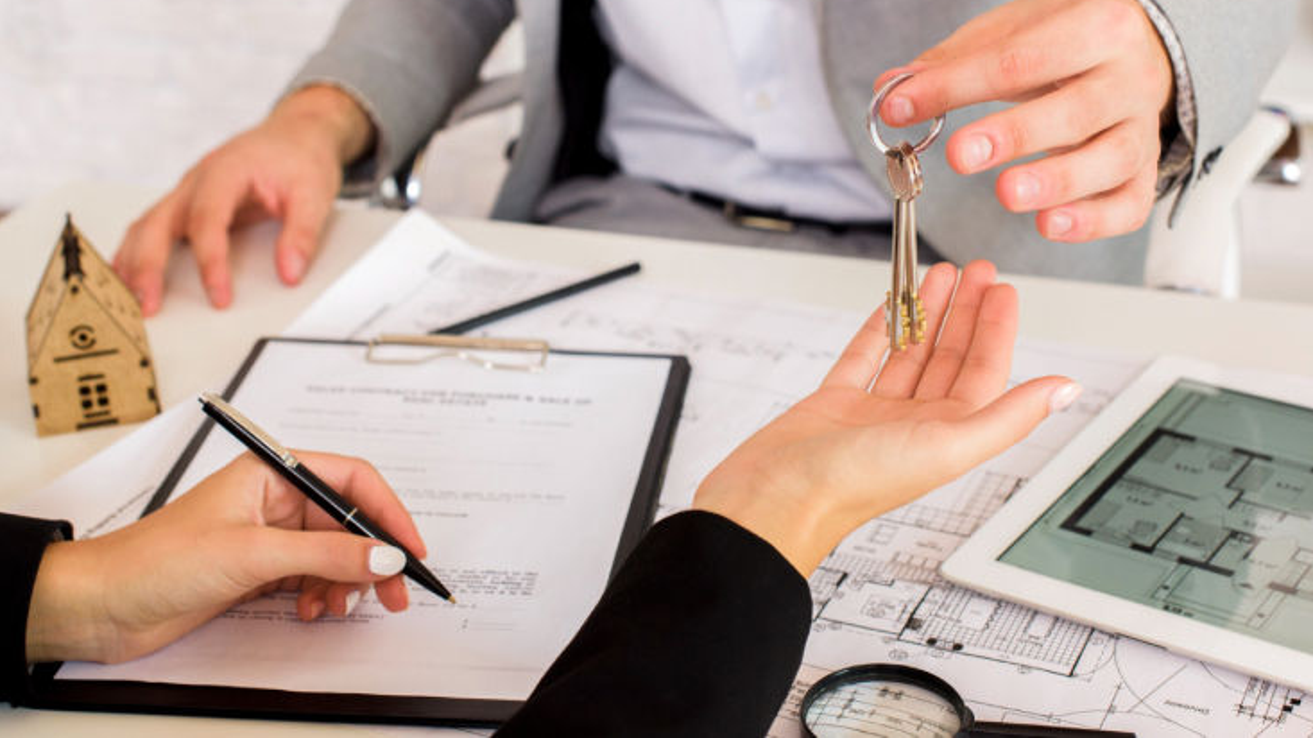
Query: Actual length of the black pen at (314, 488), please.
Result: The estimated length of the black pen at (314, 488) is 0.129 metres.
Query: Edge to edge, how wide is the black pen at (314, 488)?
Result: The black pen at (314, 488) measures 0.009 metres across.
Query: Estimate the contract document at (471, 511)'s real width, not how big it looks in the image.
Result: Edge to edge, the contract document at (471, 511) spans 0.170 metres.
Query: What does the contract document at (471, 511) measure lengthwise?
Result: The maximum extent of the contract document at (471, 511) is roughly 0.302 metres.
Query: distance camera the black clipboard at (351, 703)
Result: Relative to the camera, the black clipboard at (351, 703) sits at a depth of 0.595 metres.
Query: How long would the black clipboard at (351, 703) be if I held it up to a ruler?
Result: Measured along its longest side, the black clipboard at (351, 703) is about 0.261 metres.
